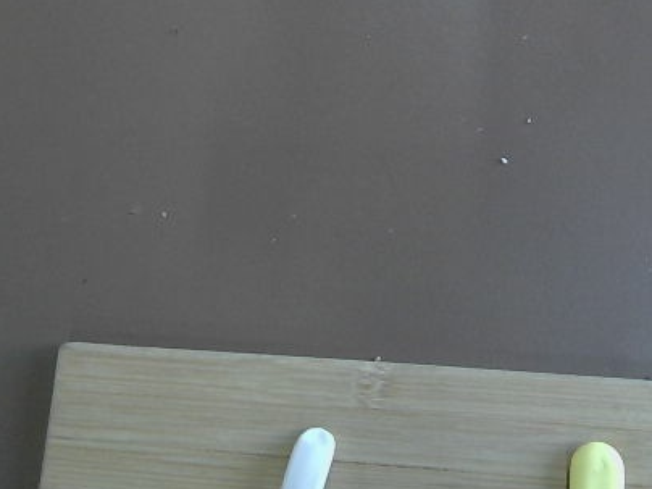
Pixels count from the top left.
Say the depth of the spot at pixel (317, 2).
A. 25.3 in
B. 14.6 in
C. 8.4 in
B. 14.6 in
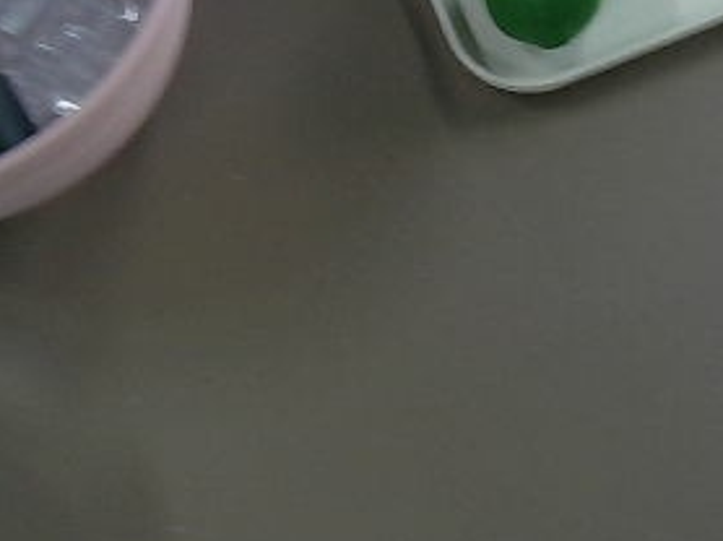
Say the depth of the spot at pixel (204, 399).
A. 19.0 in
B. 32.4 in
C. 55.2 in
A. 19.0 in
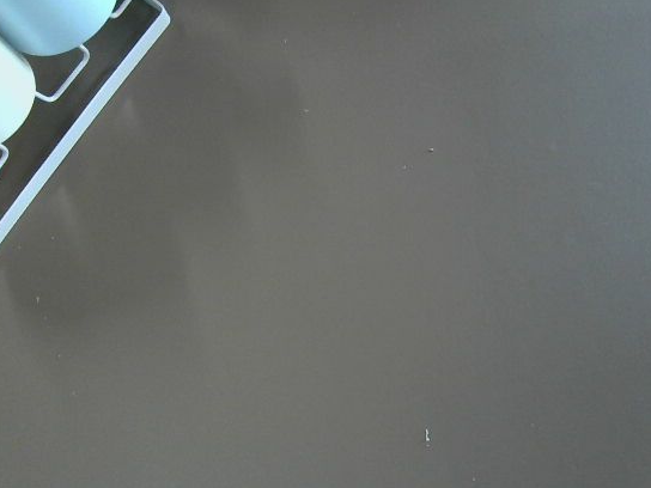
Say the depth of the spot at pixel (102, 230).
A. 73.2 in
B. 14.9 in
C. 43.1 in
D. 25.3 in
B. 14.9 in
